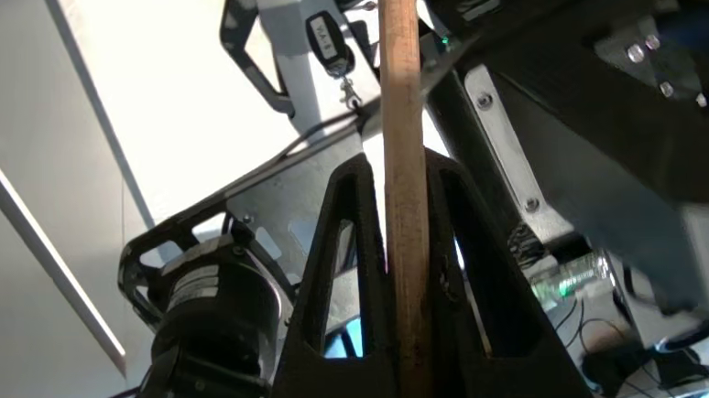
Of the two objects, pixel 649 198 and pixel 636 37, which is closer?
pixel 649 198

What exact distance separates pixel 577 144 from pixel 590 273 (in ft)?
0.721

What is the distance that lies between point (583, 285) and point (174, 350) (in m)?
0.317

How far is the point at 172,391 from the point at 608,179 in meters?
0.262

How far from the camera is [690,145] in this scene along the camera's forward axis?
22.6cm

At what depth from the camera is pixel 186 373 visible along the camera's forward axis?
1.154 feet

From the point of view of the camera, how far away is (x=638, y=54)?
365 mm

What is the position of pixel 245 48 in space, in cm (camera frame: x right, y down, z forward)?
(-12.8, -17.5, 68.7)

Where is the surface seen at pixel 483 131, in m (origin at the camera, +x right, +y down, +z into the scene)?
(0.088, -0.047, 0.415)

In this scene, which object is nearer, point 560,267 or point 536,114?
point 536,114

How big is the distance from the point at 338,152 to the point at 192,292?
0.463 ft

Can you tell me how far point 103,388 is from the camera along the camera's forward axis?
0.611m

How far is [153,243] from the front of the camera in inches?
18.07

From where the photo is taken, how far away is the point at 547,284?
1.565 feet

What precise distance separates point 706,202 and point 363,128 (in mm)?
245

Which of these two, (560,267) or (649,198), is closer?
(649,198)

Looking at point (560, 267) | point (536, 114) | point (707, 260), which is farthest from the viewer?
point (560, 267)

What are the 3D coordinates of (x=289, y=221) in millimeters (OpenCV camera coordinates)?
(-50, 17, 447)

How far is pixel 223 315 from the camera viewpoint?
0.390 meters

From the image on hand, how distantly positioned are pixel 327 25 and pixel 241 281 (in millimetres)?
228

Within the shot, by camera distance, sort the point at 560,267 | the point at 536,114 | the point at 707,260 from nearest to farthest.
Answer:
the point at 707,260
the point at 536,114
the point at 560,267

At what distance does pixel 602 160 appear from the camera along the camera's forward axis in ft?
0.867

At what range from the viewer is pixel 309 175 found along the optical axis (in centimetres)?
43.1
